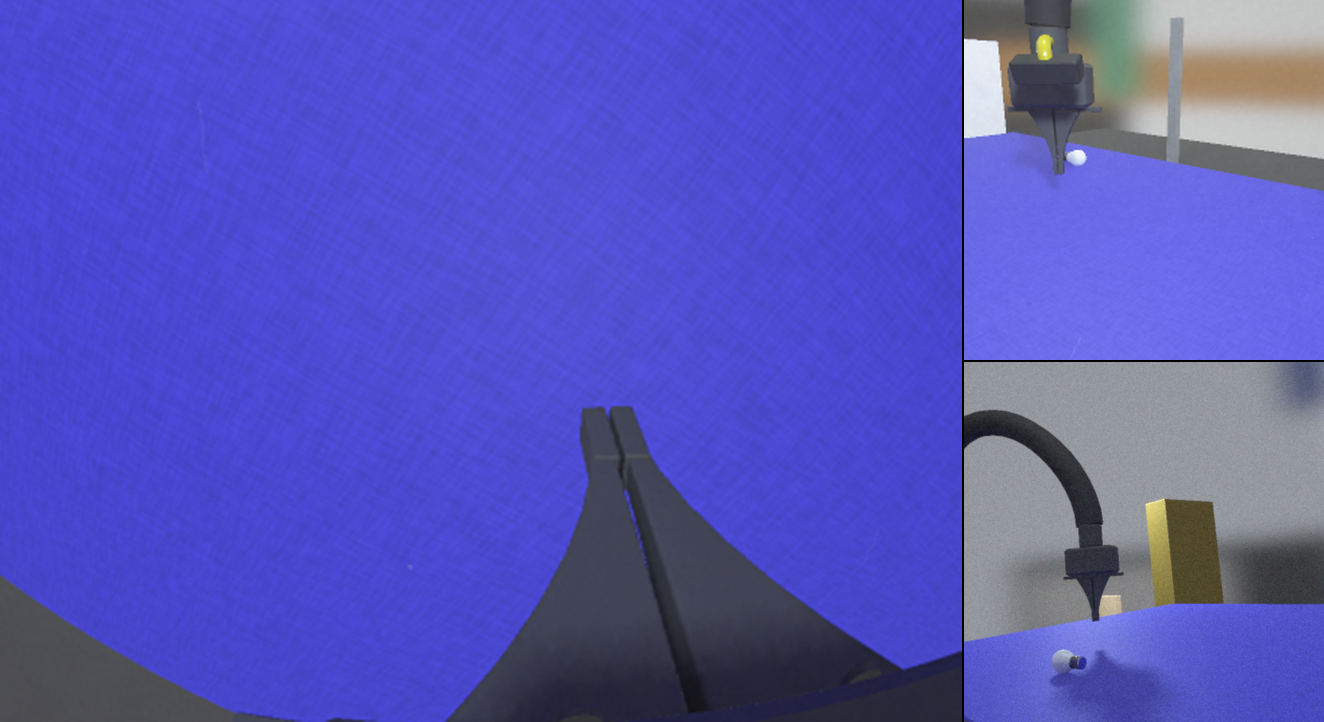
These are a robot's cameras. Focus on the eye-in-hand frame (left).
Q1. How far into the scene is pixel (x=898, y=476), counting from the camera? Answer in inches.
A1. 7.8 in

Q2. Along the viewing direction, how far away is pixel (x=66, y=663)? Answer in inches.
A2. 72.0 in

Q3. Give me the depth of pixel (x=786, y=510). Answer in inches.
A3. 8.0 in

